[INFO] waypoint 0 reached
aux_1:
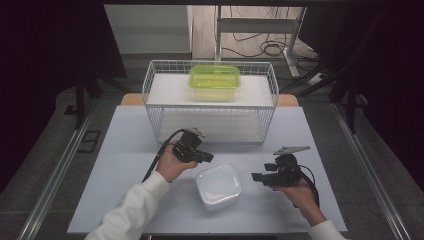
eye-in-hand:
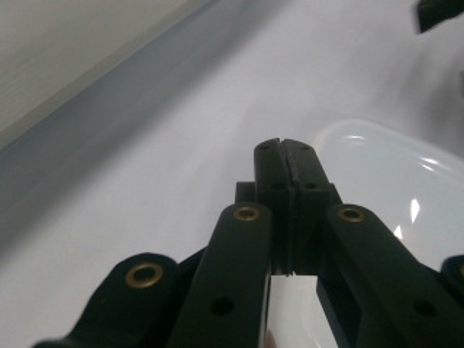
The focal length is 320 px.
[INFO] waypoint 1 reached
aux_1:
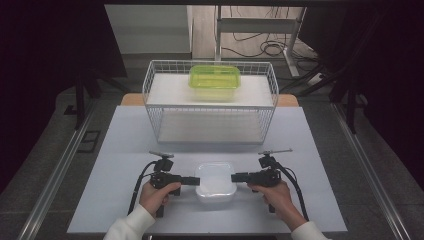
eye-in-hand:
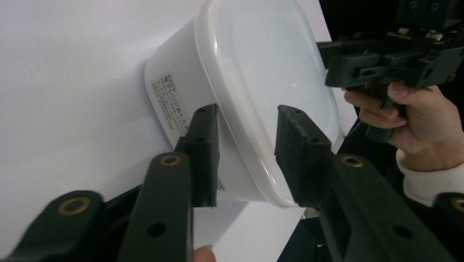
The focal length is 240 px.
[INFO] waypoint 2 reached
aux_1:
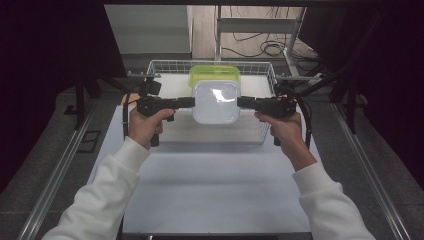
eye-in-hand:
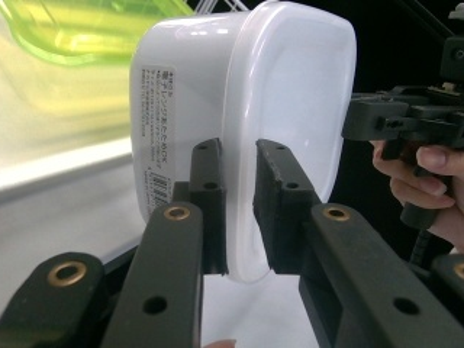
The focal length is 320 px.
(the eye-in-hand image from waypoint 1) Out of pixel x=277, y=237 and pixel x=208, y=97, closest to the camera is pixel x=208, y=97.
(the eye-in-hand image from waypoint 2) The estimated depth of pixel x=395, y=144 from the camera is 24 cm.
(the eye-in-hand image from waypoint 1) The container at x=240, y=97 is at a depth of 10 cm.
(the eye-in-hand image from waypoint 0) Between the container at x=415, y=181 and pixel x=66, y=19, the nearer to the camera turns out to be pixel x=66, y=19.
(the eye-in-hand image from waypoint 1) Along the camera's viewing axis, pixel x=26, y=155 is 9 cm out.
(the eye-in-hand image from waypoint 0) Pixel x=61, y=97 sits 19 cm from the camera.
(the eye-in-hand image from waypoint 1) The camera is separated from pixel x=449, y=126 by 22 cm.
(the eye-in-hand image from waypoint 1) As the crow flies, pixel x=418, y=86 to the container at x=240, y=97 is 17 cm.
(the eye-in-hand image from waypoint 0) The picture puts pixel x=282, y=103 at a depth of 23 cm.
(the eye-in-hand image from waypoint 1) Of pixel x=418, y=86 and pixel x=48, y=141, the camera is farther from pixel x=418, y=86.
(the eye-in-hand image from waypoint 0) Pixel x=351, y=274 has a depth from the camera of 6 cm.
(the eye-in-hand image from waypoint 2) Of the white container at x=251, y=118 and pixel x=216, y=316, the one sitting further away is pixel x=216, y=316.
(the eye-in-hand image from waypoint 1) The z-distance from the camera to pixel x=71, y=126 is 11 cm.
